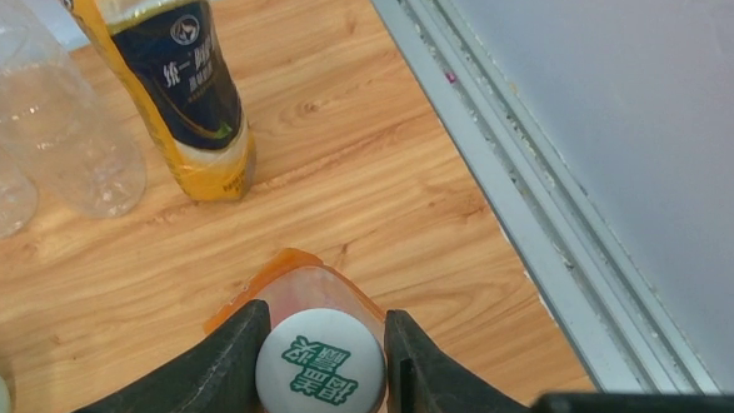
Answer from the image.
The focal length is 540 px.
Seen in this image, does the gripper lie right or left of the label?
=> right
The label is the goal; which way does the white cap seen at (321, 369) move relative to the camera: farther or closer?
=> farther
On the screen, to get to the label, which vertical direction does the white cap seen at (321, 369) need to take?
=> up
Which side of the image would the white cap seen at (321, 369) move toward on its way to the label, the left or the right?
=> left
